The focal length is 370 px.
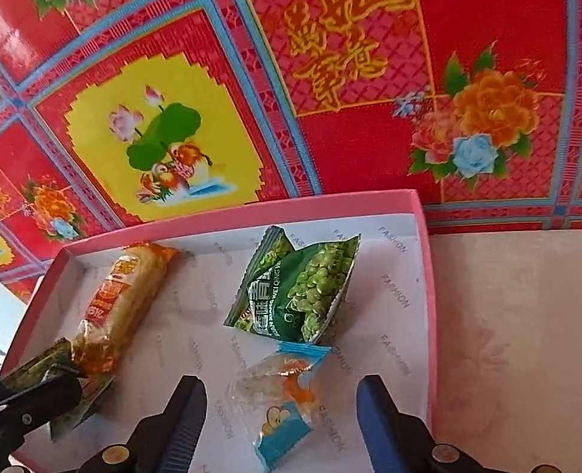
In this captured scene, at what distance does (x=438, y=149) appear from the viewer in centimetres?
16.5

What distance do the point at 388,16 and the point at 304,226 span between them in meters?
0.125

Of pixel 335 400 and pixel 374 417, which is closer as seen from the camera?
pixel 374 417

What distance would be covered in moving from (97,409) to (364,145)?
215 millimetres

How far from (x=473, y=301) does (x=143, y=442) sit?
0.157 meters

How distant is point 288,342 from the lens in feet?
0.506

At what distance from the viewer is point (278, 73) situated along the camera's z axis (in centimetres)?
15.3

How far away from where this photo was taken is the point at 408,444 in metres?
0.075

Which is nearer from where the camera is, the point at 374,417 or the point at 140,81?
the point at 374,417

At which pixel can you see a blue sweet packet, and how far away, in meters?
(283, 414), 0.118 meters

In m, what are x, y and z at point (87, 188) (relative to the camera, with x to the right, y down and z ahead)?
(-0.140, -0.037, 0.226)

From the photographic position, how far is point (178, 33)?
5.59 inches

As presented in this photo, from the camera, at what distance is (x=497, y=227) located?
191 millimetres

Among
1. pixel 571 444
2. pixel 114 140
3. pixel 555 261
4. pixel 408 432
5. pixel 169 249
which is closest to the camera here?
pixel 408 432

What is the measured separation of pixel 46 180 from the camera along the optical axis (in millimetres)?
224

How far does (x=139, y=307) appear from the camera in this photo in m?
0.217

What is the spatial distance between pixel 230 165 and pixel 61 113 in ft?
0.363

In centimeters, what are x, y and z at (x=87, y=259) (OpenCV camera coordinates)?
(-17.3, 1.5, 27.8)
